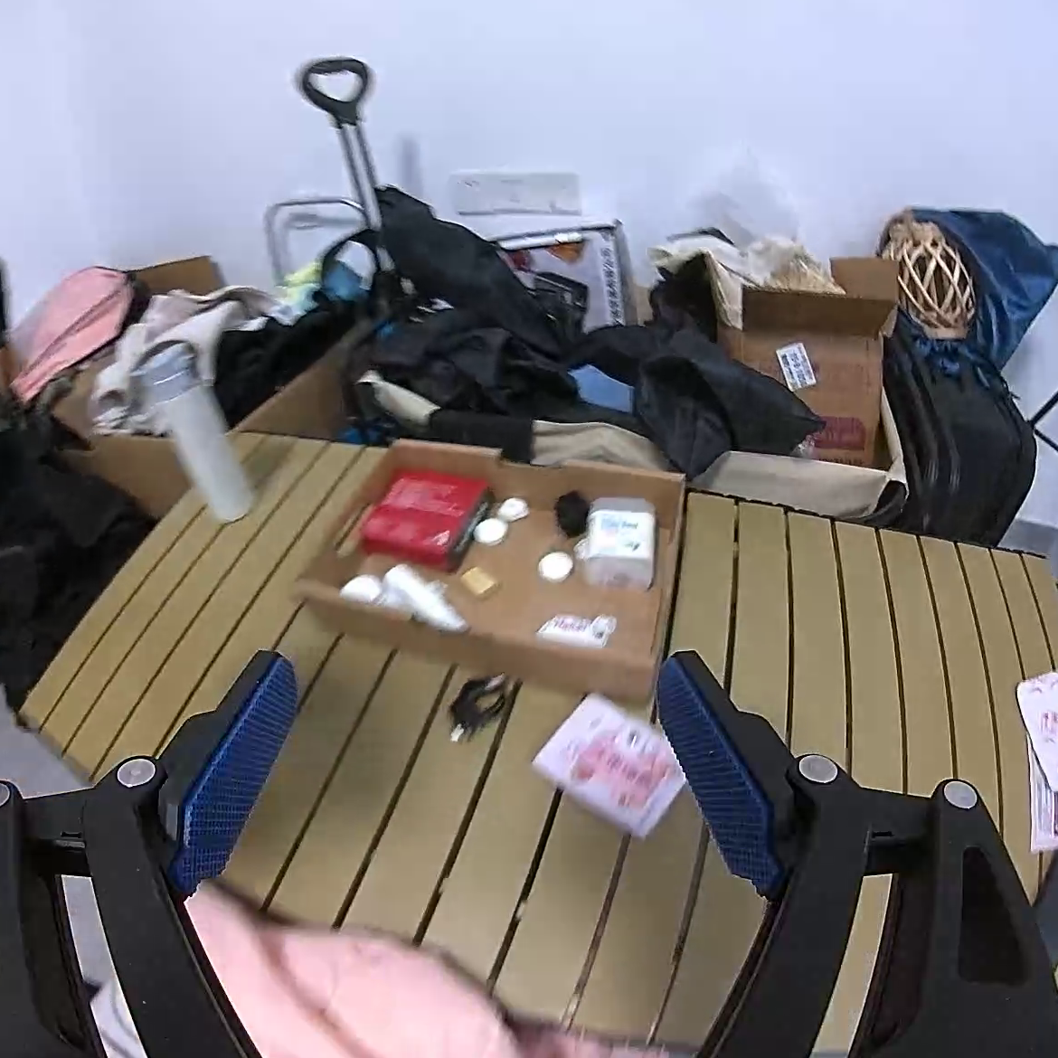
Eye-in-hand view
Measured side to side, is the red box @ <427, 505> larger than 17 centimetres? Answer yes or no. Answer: No.
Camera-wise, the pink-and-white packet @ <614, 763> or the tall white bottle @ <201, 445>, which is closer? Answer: The pink-and-white packet.
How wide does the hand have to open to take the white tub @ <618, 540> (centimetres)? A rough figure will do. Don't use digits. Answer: Seven centimetres.
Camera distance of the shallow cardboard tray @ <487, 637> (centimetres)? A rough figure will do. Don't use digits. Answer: Forty-one centimetres.
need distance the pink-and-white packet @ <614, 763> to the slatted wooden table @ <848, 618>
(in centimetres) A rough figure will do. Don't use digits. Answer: Twenty-seven centimetres.
